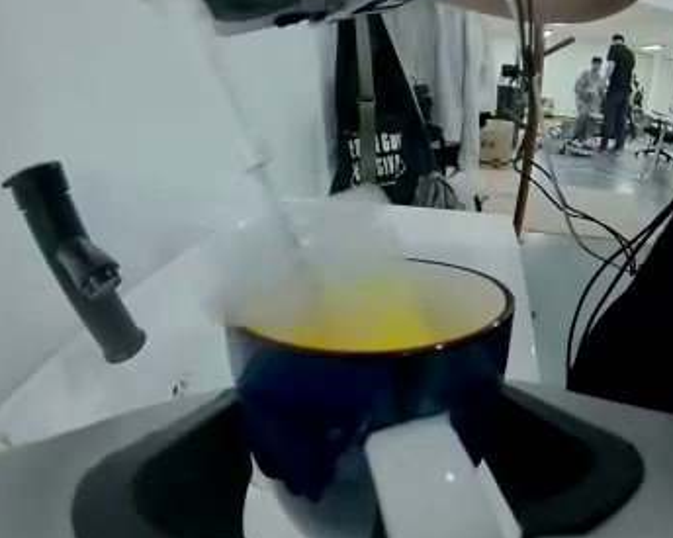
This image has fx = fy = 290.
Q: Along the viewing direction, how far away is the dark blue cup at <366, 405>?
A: roughly 6.6 centimetres
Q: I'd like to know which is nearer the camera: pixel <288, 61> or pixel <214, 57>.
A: pixel <214, 57>
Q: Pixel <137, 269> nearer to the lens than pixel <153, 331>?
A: no
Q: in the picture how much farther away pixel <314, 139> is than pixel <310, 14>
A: roughly 49.0 centimetres
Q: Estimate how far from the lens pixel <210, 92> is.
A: roughly 37.0 centimetres
